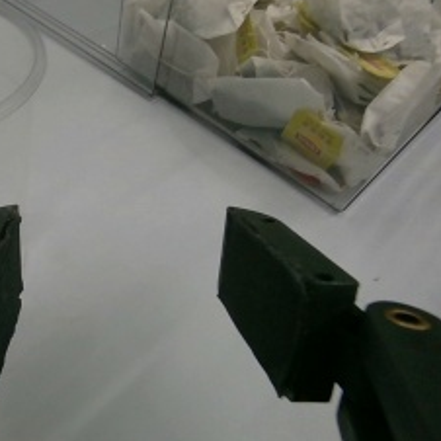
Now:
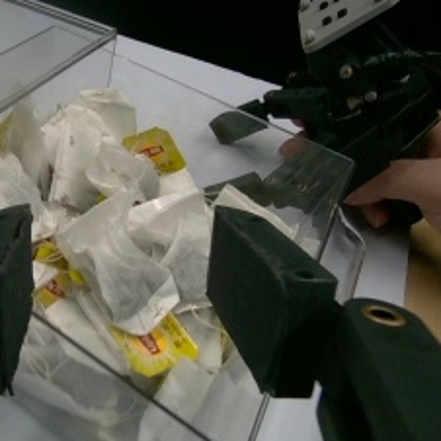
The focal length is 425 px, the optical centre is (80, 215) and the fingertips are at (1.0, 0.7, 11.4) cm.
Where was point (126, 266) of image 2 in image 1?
[361, 4]
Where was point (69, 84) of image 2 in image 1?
out of view
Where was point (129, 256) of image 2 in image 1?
out of view
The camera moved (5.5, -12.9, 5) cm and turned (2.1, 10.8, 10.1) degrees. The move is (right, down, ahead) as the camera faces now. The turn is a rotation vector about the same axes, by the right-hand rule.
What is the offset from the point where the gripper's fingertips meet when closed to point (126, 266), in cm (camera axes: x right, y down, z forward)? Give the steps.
In image 1: (361, 4)
Lens distortion: small
Without the rotation = (361, 4) rotated by (-2.1, -10.8, -10.1) degrees = (220, 6)
Disparity in y = 6 - 266 = -260 px
Pixels from centre = 6 - 215 = -209 px
Depth = (focal length * move down - pixels from centre * move ahead) / disparity = (425 * (-12.9) - (-209) * 5) / (-260) = (-5482.5 - (-1045)) / (-260) = -4437.5 / (-260) = 17.1 cm
Right of the camera = (x - centre x) * depth / focal length = (126 - 80) * 17.1 / 425 = 1.9 cm
Down from the camera = (y - centre y) * depth / focal length = (266 - 215) * 17.1 / 425 = 2.1 cm
From the fingertips = (right, down, depth) - fingertips = (1.9, 2.1, 17.1) - (1.0, 0.7, 11.4) = (0.9, 1.4, 5.7) cm
Would closing now pinch that exact spot? no
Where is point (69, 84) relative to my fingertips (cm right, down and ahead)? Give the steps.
In image 1: out of view, so can't triangulate
Depth by eye ~ 22.0 cm
Right of the camera = (x - centre x) * depth / focal length = (69 - 80) * 22.0 / 425 = -0.6 cm
Down from the camera = (y - centre y) * depth / focal length = (84 - 215) * 22.0 / 425 = -6.8 cm
From the fingertips = (right, down, depth) - fingertips = (-0.6, -6.8, 22.0) - (1.0, 0.7, 11.4) = (-1.6, -7.5, 10.6) cm
Would closing now pinch that exact spot? no
